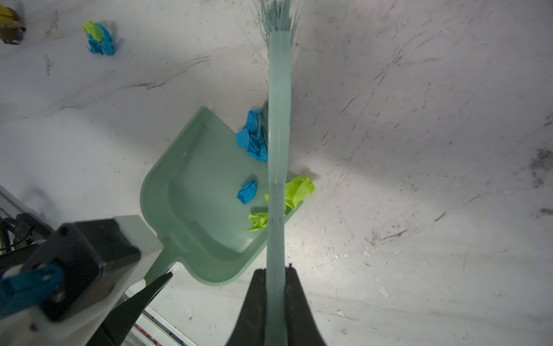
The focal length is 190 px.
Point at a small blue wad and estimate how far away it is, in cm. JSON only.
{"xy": [248, 192], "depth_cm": 20.6}
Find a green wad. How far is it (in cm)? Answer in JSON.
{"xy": [258, 221], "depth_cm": 20.7}
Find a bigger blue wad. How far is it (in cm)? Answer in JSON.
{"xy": [253, 137], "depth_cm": 19.1}
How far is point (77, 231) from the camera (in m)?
0.089
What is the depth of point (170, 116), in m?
0.236
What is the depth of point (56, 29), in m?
0.287
